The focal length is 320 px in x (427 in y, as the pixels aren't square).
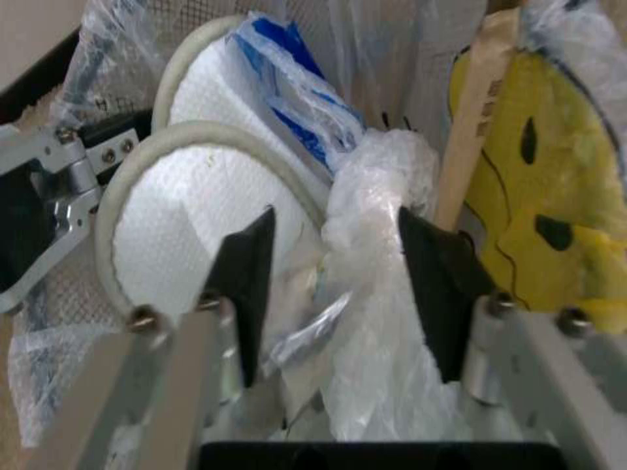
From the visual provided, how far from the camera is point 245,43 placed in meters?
0.139

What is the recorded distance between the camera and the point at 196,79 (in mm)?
142

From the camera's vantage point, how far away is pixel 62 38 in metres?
0.695

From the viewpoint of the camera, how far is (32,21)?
66.2 centimetres

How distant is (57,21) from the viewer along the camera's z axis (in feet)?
2.232
